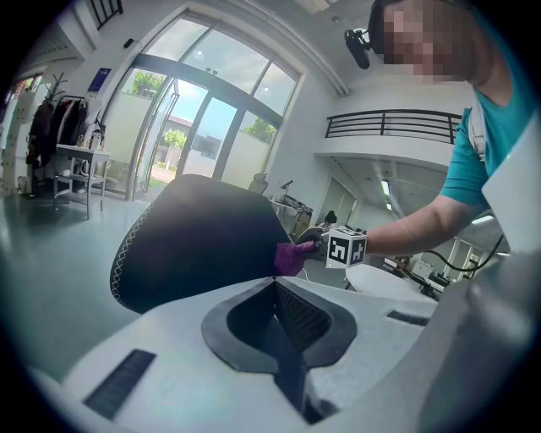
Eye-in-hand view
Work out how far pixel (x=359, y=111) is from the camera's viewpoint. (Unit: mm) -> 2407 mm
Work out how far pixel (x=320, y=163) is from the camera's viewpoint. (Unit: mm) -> 3502 mm
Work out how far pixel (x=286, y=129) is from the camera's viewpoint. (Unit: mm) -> 2673 mm
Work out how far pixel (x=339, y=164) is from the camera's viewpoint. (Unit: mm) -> 3868 mm
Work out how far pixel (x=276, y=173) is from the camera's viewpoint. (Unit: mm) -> 2902 mm
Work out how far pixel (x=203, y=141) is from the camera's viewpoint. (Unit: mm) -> 2101 mm
